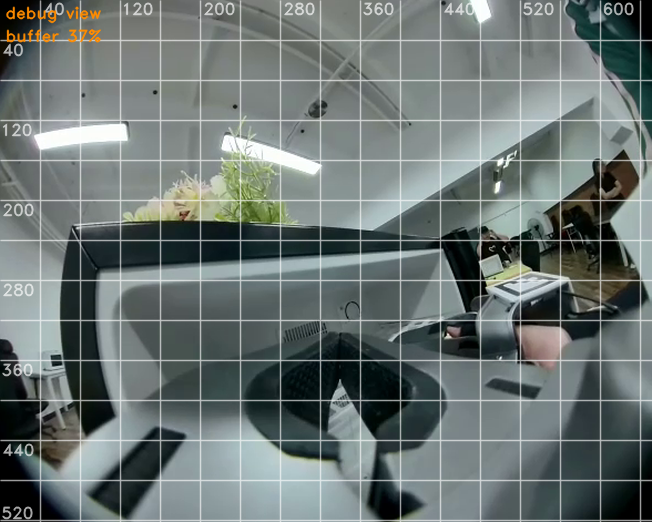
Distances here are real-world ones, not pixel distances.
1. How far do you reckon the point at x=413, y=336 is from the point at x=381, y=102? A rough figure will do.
~2845 mm
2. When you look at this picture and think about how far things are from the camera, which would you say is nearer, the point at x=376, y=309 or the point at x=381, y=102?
The point at x=376, y=309
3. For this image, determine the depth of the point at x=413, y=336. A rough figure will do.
~166 mm
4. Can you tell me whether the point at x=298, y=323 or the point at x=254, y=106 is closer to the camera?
The point at x=298, y=323
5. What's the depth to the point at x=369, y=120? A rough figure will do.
~2149 mm
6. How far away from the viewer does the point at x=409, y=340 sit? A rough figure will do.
~163 mm
